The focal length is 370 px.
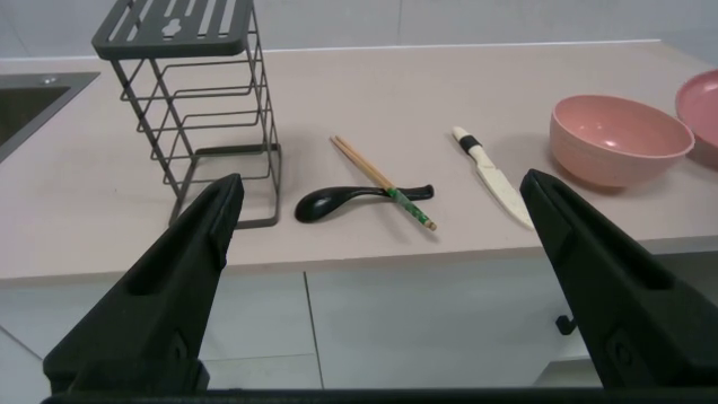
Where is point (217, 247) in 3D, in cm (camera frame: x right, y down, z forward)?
(-4.0, 1.3, 10.3)

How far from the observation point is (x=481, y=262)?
1.340 feet

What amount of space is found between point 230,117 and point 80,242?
0.933 feet

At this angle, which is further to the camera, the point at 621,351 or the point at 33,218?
the point at 33,218

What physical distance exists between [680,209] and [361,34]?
2.155 feet

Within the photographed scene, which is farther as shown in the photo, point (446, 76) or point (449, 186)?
point (446, 76)

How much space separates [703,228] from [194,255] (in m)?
0.524

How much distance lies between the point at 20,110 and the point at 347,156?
607mm

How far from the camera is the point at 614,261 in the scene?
88 millimetres

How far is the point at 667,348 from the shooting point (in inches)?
2.66

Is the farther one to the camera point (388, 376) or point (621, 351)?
point (388, 376)

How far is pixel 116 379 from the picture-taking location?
61 mm

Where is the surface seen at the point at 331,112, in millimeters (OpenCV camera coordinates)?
(-46, -147, 610)

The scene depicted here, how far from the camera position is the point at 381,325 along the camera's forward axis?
1.584ft

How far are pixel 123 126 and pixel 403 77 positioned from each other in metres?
0.492

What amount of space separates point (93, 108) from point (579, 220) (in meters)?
0.748

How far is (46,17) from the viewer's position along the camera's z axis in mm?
767

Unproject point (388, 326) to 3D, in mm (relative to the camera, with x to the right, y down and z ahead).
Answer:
(39, 165, 487)

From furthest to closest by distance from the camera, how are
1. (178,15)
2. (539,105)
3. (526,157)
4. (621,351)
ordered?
(539,105)
(526,157)
(178,15)
(621,351)

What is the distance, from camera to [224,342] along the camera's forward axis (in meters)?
0.490

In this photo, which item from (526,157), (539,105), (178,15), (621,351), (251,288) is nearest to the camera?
(621,351)

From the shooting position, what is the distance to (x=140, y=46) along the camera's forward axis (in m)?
0.284

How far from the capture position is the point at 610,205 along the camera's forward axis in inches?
16.98
